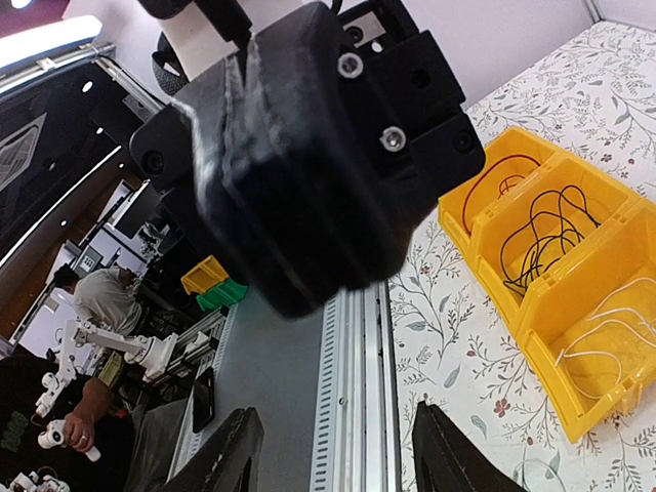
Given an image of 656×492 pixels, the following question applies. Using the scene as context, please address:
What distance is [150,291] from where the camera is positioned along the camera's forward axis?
3164 mm

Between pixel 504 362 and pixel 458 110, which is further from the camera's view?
pixel 504 362

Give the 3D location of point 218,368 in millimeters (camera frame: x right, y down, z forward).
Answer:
(-259, 292, 757)

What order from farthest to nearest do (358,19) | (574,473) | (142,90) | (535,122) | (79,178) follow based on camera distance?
(79,178), (142,90), (535,122), (574,473), (358,19)

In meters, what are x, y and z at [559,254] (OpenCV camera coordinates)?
(0.260, 0.013, 0.337)

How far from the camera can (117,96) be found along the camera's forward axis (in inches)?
33.84

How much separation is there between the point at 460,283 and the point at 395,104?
37.9cm

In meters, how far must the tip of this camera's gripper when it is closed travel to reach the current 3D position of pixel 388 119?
0.085

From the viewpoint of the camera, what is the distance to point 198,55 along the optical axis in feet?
0.320

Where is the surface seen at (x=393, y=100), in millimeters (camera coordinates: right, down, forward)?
(19, -42, 97)

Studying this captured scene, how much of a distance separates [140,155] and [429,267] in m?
0.455

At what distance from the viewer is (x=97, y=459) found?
61.0 centimetres

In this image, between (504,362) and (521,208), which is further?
(521,208)

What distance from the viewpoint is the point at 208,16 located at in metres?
0.088

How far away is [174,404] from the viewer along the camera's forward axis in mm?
822

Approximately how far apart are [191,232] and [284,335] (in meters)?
0.578

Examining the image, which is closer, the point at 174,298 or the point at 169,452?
the point at 169,452

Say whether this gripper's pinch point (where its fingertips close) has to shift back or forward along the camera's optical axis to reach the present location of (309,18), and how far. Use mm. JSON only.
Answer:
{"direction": "back", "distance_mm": 27}

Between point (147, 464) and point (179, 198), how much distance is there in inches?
35.76

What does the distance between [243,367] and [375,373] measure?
35.2cm

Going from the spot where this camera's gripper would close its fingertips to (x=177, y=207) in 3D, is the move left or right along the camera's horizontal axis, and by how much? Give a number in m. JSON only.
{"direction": "left", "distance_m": 0.051}

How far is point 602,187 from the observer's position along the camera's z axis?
27.6 centimetres

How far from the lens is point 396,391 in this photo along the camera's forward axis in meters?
0.396

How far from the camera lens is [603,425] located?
0.667 feet

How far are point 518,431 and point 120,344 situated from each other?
1028 millimetres

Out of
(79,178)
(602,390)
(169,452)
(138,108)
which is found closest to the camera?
(602,390)

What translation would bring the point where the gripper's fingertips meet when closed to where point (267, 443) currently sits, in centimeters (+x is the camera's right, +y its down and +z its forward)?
(-9.9, 26.0, 38.8)
